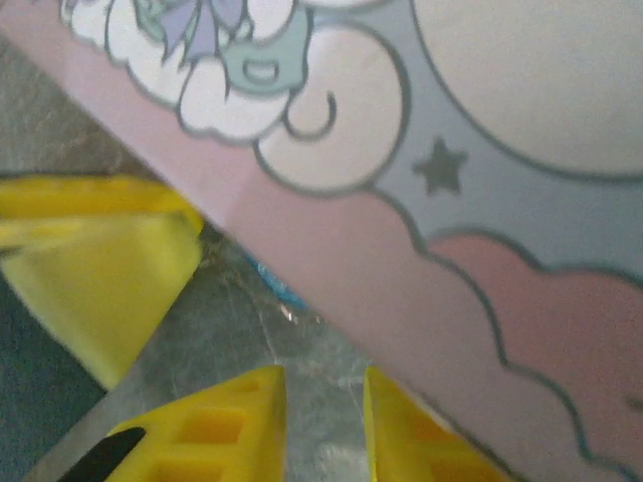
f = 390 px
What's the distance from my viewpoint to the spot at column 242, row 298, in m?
Around 0.14 meters

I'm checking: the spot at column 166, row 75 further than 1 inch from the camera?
Yep

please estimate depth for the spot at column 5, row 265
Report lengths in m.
Around 0.07 meters

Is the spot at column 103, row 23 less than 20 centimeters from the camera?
Yep

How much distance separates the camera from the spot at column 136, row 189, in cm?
Around 13 centimeters

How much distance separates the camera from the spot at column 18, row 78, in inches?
Around 9 inches

